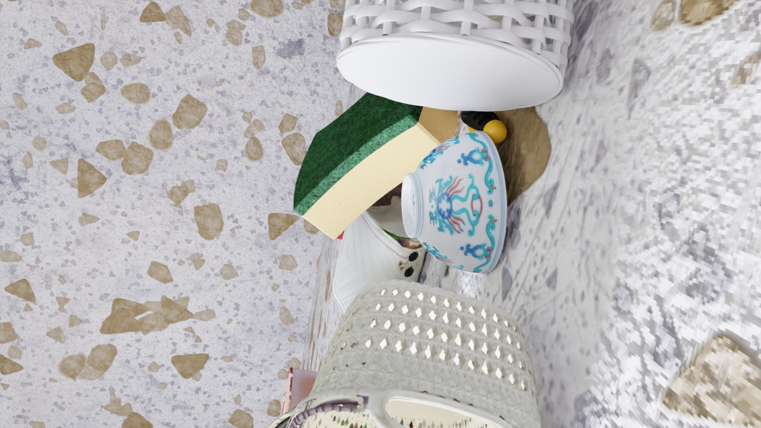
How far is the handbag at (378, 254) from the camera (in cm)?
83.0
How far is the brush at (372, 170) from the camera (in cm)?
77.6
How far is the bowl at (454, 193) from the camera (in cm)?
54.7
